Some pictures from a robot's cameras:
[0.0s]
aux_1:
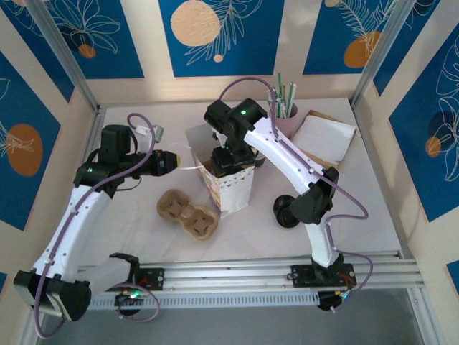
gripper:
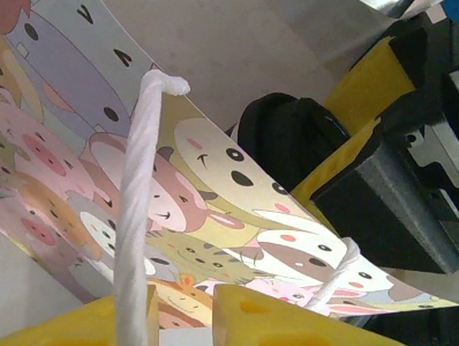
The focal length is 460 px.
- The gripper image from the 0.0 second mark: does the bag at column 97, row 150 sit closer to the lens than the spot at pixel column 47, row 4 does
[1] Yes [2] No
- [2]
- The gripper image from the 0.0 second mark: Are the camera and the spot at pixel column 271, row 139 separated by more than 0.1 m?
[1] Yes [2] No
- [1]
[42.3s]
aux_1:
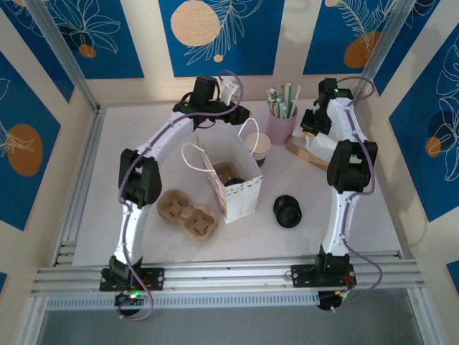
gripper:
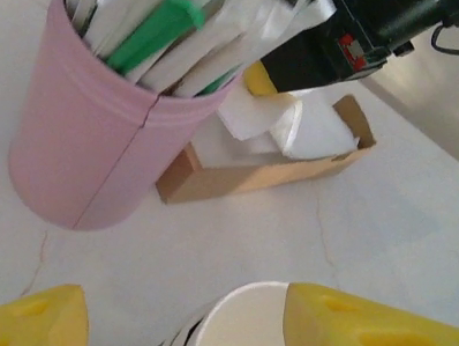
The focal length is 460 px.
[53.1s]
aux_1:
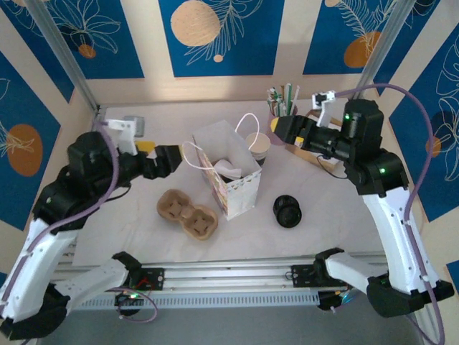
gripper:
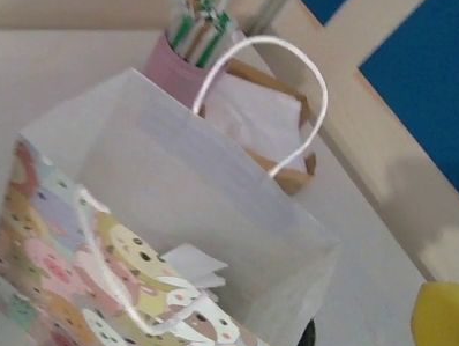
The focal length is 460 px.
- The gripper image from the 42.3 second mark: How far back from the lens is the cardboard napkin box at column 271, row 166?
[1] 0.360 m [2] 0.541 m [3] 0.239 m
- [1]
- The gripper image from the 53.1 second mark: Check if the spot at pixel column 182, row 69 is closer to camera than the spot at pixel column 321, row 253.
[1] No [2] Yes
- [1]
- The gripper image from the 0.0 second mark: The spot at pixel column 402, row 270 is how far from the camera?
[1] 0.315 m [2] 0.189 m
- [2]
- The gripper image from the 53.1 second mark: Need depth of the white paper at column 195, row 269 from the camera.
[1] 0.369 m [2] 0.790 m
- [1]
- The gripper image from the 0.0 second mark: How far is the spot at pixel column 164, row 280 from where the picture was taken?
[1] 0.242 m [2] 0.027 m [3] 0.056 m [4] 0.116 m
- [1]
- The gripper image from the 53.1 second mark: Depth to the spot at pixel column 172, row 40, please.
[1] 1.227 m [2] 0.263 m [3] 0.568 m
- [3]
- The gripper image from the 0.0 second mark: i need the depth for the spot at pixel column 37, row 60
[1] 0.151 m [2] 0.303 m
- [1]
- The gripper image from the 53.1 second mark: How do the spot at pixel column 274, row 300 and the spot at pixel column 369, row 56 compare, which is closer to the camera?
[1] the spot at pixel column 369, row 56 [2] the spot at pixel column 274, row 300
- [2]
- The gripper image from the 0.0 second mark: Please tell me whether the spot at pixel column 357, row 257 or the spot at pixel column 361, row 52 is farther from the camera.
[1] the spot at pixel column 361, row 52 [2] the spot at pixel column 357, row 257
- [1]
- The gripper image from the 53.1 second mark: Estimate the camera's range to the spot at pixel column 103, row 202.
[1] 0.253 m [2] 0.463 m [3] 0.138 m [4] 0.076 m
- [2]
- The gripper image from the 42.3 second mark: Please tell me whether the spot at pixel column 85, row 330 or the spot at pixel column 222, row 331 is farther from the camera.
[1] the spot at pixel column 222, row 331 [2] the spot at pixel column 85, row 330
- [1]
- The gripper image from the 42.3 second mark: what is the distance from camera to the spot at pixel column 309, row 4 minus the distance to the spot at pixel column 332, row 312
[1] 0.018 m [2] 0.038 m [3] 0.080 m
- [3]
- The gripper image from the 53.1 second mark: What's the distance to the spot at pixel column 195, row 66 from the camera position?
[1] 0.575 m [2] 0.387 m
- [1]
